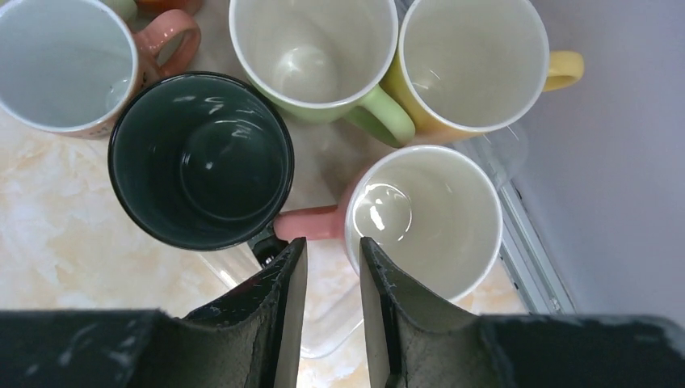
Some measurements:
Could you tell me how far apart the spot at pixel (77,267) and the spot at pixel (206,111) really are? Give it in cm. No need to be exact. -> Just about 15 centimeters.
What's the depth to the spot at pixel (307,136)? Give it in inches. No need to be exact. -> It's about 11 inches away.
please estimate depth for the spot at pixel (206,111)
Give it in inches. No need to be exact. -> The depth is 9 inches.
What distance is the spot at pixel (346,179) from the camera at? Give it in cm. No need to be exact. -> Approximately 27 centimeters.
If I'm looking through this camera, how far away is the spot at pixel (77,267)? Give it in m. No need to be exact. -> 0.25 meters, roughly.
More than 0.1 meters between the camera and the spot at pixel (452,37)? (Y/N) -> Y
